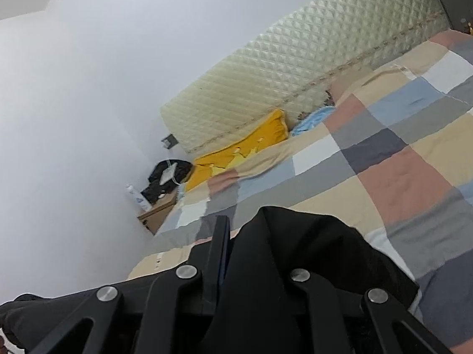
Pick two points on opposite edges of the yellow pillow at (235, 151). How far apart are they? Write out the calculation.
Physical span ≈ 64.2 cm
Edges: (186, 183), (284, 121)
Span in the image = sqrt((284 - 186)^2 + (183 - 121)^2) = 116 px
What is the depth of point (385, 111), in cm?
80.3
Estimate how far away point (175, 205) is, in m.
1.42
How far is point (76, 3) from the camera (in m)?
1.44
